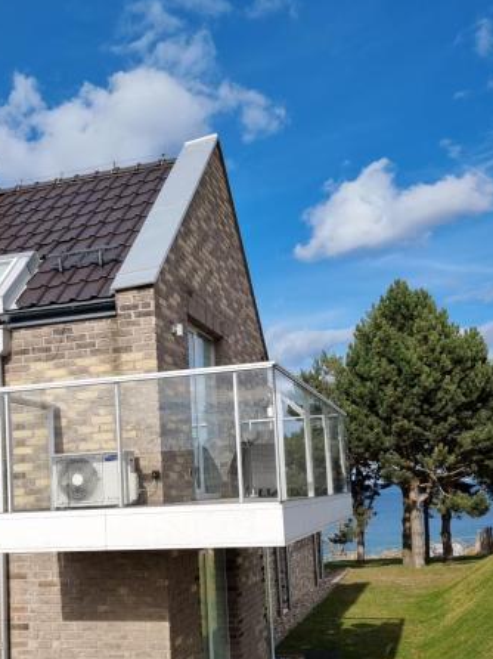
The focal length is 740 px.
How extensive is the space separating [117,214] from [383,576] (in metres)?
19.8

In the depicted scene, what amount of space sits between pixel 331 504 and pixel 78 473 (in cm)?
363

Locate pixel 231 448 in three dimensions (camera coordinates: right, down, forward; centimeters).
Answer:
(-15, 117, 719)

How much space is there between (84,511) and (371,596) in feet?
54.1

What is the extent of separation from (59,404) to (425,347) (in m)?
22.7

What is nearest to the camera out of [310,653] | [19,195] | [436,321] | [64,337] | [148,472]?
[148,472]

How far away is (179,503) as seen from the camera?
7147 mm

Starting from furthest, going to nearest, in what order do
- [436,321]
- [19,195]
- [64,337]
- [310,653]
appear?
1. [436,321]
2. [19,195]
3. [310,653]
4. [64,337]

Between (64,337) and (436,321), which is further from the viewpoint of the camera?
(436,321)

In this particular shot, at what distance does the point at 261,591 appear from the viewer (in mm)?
12388

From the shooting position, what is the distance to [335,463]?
34.3 ft

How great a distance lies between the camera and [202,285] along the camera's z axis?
10.6 meters

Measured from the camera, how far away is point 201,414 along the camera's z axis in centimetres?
740

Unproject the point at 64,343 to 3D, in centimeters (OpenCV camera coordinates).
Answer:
(-214, 16, 859)

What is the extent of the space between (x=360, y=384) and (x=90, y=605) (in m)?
22.6

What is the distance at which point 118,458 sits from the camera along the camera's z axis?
287 inches

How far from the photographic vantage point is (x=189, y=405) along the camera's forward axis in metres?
7.45

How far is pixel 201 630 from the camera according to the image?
9.02m

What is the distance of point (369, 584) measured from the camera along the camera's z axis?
2408cm

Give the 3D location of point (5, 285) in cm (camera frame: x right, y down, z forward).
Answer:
(-300, -54, 912)

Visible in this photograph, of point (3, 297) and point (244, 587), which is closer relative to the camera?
point (3, 297)

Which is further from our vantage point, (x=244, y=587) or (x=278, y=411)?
(x=244, y=587)

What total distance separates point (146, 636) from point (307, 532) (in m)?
2.07
